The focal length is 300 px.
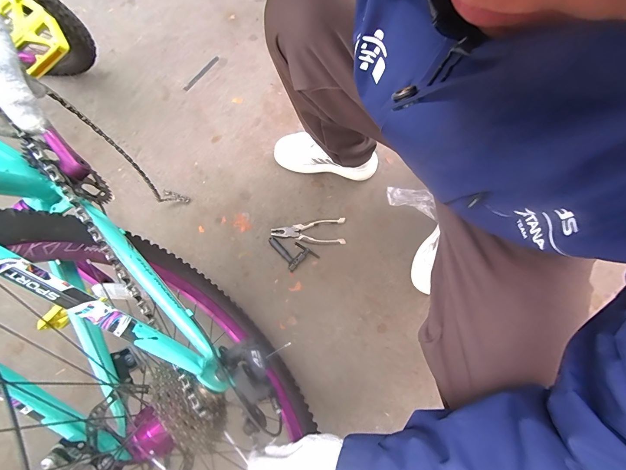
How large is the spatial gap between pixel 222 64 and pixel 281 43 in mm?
668

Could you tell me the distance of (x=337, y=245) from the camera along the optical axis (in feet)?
2.564

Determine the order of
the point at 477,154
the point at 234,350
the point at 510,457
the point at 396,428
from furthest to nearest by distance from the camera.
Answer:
the point at 396,428
the point at 234,350
the point at 510,457
the point at 477,154

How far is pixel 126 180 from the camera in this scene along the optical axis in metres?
0.827

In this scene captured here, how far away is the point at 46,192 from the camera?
0.481 metres

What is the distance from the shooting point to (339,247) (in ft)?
2.568

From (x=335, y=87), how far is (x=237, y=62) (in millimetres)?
668

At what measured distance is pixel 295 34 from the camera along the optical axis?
35.7 centimetres

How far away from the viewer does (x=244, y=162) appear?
0.847 m

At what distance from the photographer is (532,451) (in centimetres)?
24.7

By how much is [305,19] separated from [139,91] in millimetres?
782

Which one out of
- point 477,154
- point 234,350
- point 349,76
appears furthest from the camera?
point 234,350

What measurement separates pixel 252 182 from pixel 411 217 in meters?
0.450

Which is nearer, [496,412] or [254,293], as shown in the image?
[496,412]

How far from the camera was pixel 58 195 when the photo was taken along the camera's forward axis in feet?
1.631

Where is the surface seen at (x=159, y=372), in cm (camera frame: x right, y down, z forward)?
(-19.3, 17.4, 37.6)

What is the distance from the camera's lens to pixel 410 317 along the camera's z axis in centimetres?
73.6

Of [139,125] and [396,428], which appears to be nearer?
[396,428]

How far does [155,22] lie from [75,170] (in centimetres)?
73.9

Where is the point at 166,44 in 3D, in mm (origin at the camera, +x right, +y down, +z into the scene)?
(-467, -608, 939)

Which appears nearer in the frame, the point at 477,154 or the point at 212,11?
the point at 477,154

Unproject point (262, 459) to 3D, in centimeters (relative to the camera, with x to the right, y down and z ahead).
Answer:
(-6.3, 27.9, 37.0)

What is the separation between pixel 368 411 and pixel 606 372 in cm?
55.2
